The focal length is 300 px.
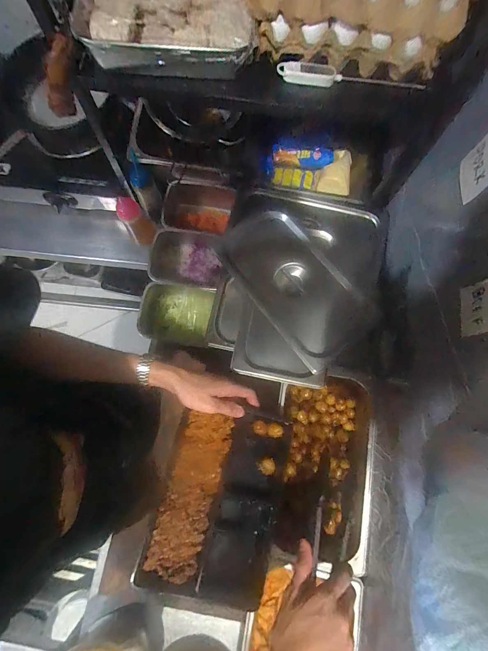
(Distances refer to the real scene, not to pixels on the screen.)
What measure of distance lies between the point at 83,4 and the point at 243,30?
0.26 meters

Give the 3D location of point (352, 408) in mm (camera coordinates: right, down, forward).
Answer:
(216, 165, 593)

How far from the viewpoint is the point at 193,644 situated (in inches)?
23.60

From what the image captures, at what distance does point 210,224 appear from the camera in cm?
75.1

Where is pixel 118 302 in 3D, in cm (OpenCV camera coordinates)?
(-69.2, -12.6, 163.5)

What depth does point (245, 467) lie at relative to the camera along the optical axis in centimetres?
55.3

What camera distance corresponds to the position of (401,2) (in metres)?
0.39

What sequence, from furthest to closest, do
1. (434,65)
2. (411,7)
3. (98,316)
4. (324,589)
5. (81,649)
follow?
1. (98,316)
2. (81,649)
3. (434,65)
4. (411,7)
5. (324,589)

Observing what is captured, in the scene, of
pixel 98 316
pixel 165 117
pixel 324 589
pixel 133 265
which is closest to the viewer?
pixel 324 589

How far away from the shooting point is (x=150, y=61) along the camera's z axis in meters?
0.42

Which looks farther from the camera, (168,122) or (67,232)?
(67,232)

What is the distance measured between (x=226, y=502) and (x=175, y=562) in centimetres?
10.3

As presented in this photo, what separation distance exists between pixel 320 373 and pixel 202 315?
299 mm

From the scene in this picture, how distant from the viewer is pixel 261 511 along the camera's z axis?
467 millimetres

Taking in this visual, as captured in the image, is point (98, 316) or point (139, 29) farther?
point (98, 316)

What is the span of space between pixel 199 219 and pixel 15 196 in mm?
475

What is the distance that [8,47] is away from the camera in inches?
29.99

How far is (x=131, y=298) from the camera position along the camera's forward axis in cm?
161.9

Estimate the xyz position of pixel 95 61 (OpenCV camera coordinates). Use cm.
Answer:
(-21.5, -38.2, 43.0)

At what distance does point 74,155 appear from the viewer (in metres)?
0.71

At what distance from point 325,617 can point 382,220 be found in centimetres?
63.0

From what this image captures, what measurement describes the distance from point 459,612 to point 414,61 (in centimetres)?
62.2
